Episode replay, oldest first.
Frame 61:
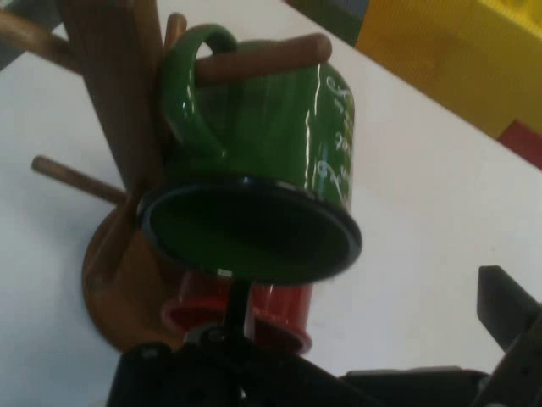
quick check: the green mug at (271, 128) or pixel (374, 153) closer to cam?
The green mug at (271, 128).

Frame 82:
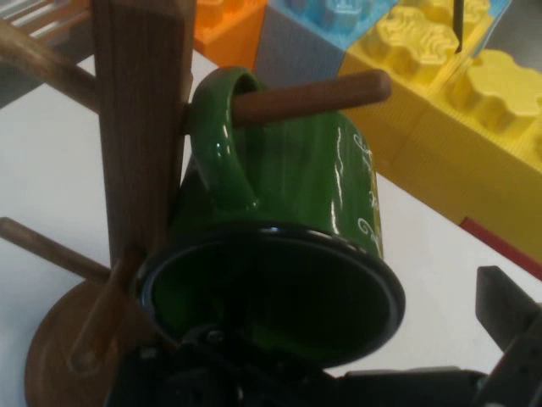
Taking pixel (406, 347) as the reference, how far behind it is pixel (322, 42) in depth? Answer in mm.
454 mm.

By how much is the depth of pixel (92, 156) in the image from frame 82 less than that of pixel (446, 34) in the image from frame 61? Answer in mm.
358 mm.

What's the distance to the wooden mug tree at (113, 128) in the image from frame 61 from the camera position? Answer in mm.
202 mm.

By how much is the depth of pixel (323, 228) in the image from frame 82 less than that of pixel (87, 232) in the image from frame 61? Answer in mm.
276 mm.

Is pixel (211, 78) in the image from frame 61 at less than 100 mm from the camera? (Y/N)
N.

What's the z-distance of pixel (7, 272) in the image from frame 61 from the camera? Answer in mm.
413 mm.

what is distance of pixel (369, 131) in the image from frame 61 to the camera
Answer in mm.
505 mm.

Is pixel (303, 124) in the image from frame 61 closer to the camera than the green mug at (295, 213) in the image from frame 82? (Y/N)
N.

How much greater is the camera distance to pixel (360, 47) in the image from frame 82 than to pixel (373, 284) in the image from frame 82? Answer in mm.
700 mm.

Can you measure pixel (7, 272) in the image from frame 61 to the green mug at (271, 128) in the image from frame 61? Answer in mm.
318 mm.

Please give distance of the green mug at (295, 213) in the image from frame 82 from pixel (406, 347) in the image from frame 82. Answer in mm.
309 mm.

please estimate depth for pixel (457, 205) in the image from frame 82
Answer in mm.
874 mm.

